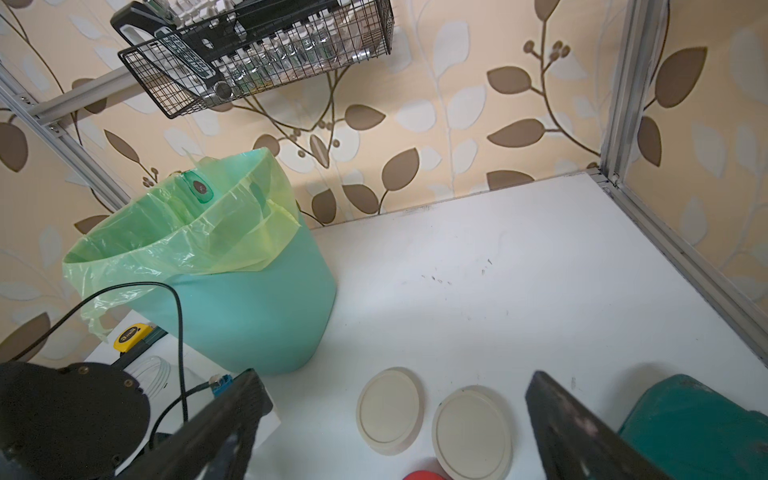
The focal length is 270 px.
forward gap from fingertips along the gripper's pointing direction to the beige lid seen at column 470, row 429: 11.0 centimeters.
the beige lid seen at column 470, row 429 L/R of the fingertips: Right.
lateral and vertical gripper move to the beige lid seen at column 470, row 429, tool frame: Right by 8.5 centimeters; down by 21.6 centimeters.
